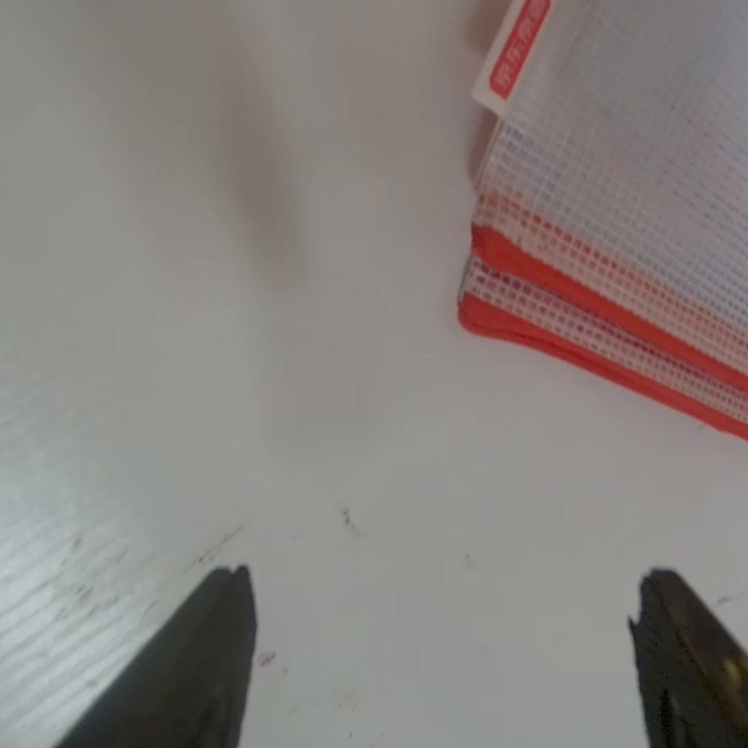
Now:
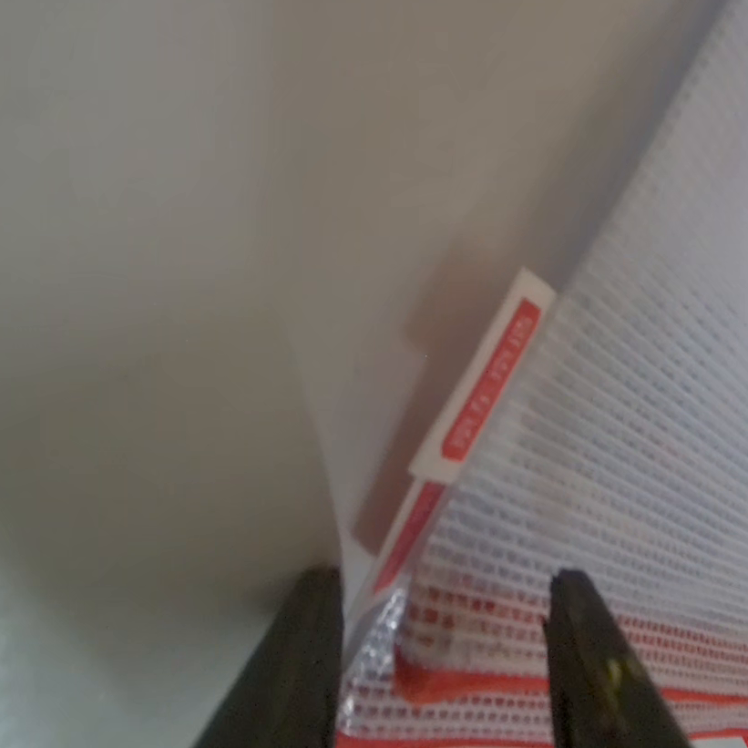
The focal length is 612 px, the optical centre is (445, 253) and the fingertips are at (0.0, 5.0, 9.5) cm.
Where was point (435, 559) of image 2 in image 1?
[495, 172]
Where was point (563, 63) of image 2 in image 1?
out of view
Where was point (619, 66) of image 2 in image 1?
out of view
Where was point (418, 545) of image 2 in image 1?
[484, 160]
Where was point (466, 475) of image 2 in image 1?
[510, 113]
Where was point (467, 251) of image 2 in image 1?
out of view
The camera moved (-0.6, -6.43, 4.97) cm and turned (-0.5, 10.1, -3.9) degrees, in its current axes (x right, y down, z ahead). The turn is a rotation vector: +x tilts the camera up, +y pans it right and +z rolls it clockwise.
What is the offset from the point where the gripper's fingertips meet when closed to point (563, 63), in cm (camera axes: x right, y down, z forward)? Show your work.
Match in image 1: out of view, so can't triangulate
Estimated depth ~ 8.8 cm
Right of the camera = (x - centre x) * depth / focal length = (563 - 445) * 8.8 / 612 = 1.7 cm
Down from the camera = (y - centre y) * depth / focal length = (63 - 253) * 8.8 / 612 = -2.7 cm
From the fingertips = (right, down, depth) - fingertips = (1.7, -2.7, 8.8) - (0.0, 5.0, 9.5) = (1.7, -7.7, -0.7) cm
Between the fingers? no
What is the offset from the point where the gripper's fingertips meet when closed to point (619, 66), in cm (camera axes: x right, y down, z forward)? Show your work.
Match in image 1: out of view, so can't triangulate
Estimated depth ~ 9.4 cm
Right of the camera ~ 2.7 cm
Down from the camera ~ -2.7 cm
From the fingertips = (right, down, depth) - fingertips = (2.7, -2.7, 9.4) - (0.0, 5.0, 9.5) = (2.7, -7.7, -0.1) cm
Between the fingers? no
